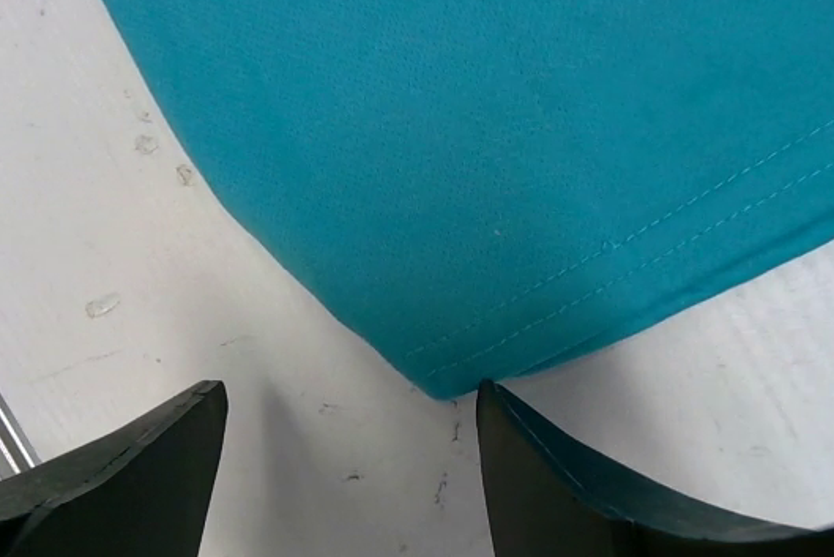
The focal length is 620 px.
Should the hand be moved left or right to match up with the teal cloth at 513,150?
right
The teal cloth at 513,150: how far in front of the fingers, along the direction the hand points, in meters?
0.046 meters
